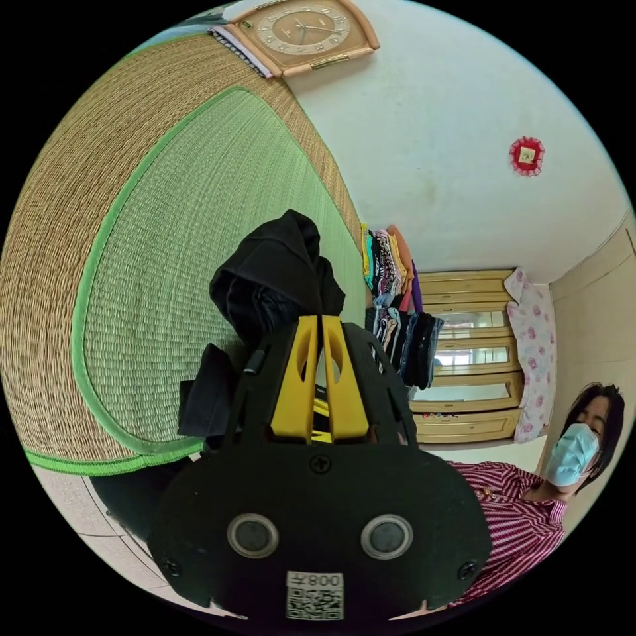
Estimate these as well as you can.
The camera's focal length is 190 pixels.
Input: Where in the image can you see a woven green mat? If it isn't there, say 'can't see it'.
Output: (199, 231)
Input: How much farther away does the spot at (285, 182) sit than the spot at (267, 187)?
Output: It's 4.8 centimetres farther away.
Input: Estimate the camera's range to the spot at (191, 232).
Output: It's roughly 16.4 centimetres from the lens.
